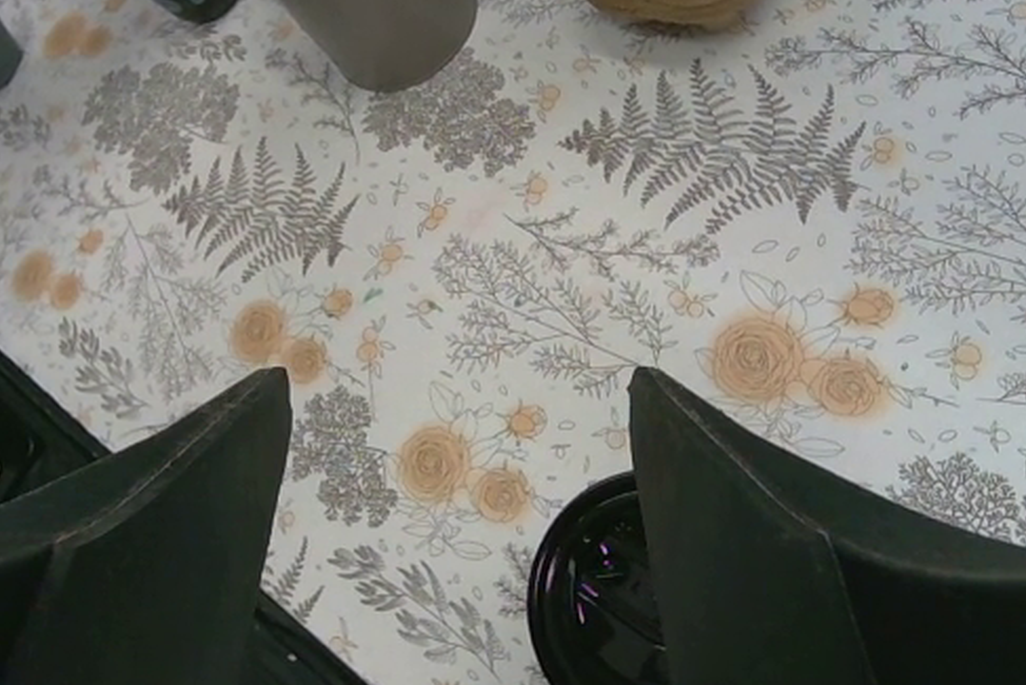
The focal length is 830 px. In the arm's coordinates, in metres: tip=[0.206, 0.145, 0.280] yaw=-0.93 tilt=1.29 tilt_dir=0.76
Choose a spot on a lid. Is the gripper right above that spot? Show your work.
Lid: at (593, 595)
Spot straight below the gripper: (683, 534)
Offset right in the picture ≈ -0.017 m
Offset up in the picture ≈ -0.030 m
Picture right, in the arm's axes = (cos(yaw), sin(yaw)) = (cos(-0.93), sin(-0.93)) = (0.598, -0.802)
Picture up, in the arm's axes = (-sin(yaw), cos(yaw)) = (0.802, 0.598)
Move = offset right × picture right + offset up × picture up = -0.017 × (0.598, -0.802) + (-0.030) × (0.802, 0.598) = (-0.034, -0.004) m
Goal = tip + move = (0.206, 0.145) + (-0.034, -0.004) = (0.172, 0.141) m
Length of the move = √((-0.034)² + (-0.004)²) = 0.034 m
Lined up (within 0.02 m)? 0.034 ≥ 0.02, so no
